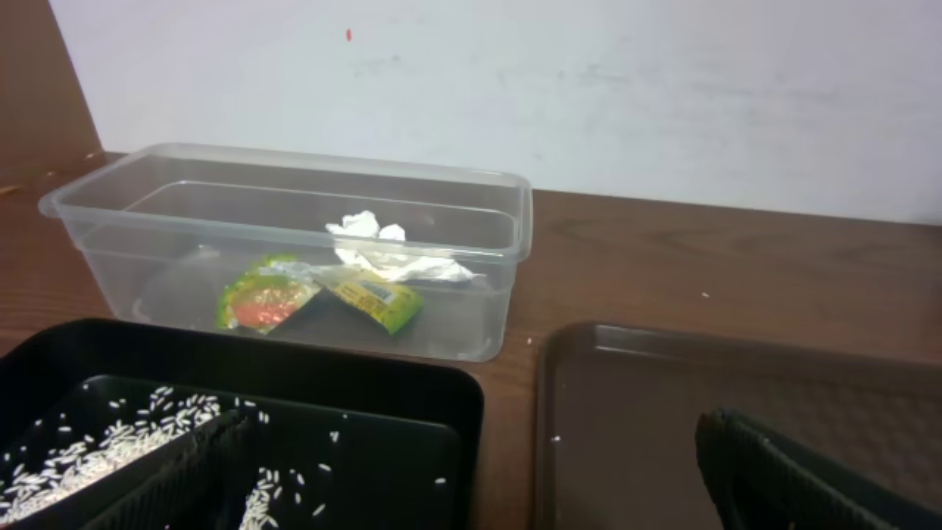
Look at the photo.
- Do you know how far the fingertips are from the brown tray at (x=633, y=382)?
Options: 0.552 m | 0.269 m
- 0.269 m
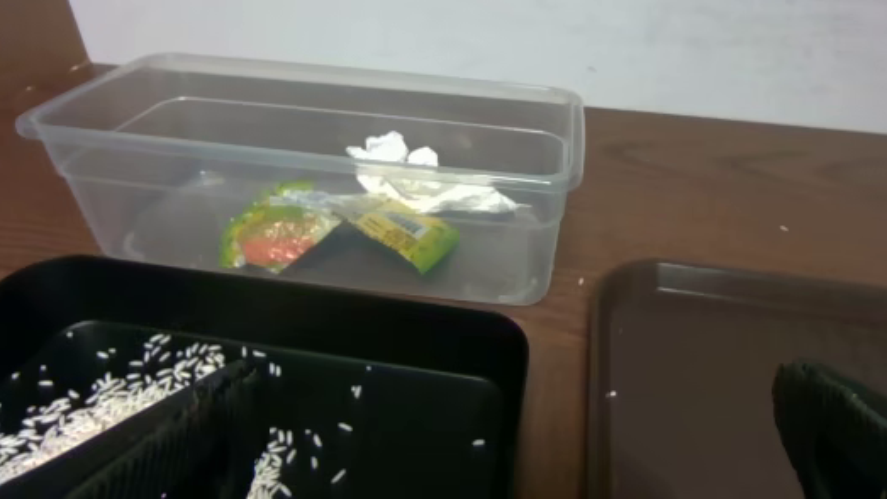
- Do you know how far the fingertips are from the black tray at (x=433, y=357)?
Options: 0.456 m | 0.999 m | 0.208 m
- 0.208 m
